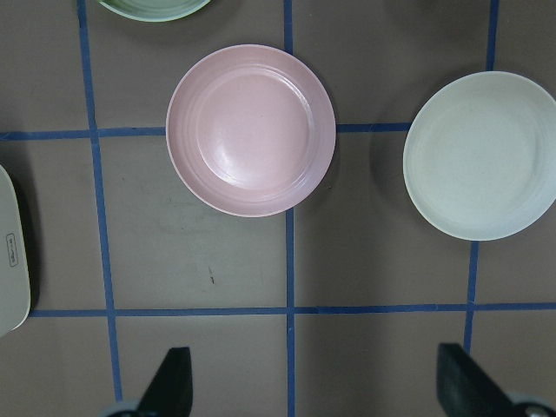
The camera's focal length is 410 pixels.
Prompt: Let's figure out how wide the pink plate near (249, 130) is. In cm, please.
Response: About 20.5 cm, judging by the image.

Prompt: How far is the pink plate near (249, 130) away from the cream plate near (482, 155)? In cm, please.
Response: Around 28.8 cm.

Prompt: From the camera, how far is the cream plate near (482, 155)? In cm, please.
Response: The cream plate near (482, 155) sits about 49.9 cm away.

